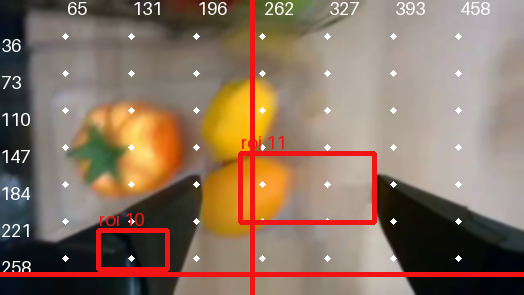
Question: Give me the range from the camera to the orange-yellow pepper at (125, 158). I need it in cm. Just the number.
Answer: 19.3

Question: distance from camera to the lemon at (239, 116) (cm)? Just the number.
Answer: 18.0

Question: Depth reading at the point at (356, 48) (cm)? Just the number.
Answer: 22.8

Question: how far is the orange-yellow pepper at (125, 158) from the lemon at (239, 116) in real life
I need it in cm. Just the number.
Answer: 9.0

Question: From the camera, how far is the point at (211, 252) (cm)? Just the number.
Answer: 25.3

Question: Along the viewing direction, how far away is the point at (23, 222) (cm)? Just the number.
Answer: 25.5

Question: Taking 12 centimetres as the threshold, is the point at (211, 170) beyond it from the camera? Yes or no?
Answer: Yes.

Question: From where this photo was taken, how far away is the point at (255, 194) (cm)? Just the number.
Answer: 19.4

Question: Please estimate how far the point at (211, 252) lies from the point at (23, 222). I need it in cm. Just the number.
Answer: 18.5

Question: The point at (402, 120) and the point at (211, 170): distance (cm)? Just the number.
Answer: 17.8

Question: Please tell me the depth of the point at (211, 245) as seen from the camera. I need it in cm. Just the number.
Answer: 25.2

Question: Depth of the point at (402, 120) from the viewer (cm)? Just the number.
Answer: 22.9

